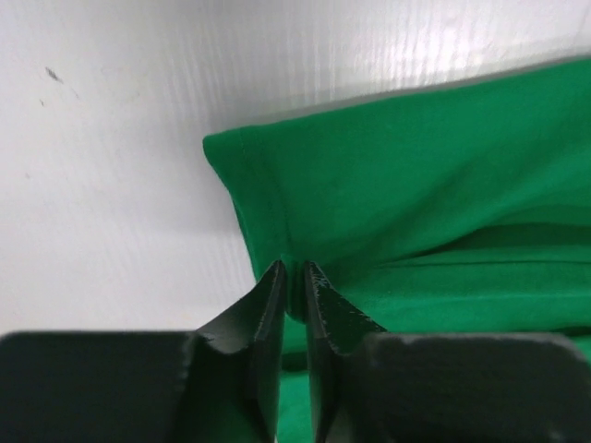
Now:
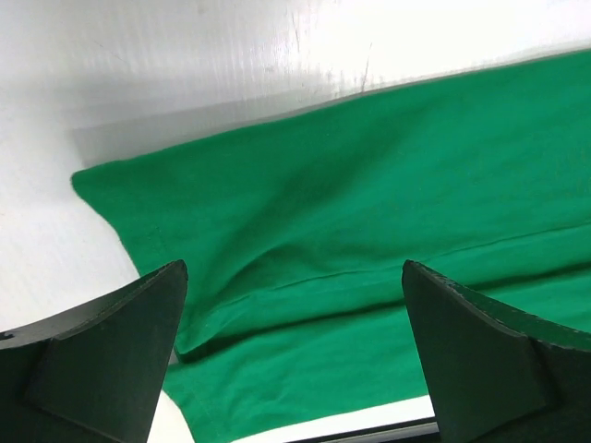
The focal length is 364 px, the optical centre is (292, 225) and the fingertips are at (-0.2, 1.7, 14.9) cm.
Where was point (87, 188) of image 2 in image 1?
[217, 154]
